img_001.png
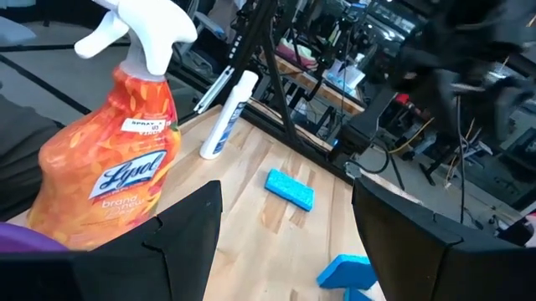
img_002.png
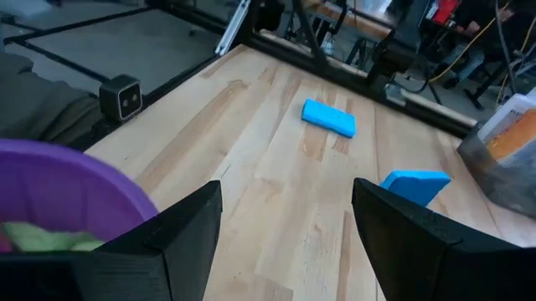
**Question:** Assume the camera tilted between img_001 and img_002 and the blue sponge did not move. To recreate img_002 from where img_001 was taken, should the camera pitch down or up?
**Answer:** Down.

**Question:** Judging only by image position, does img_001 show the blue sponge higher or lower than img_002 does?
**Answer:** Lower.

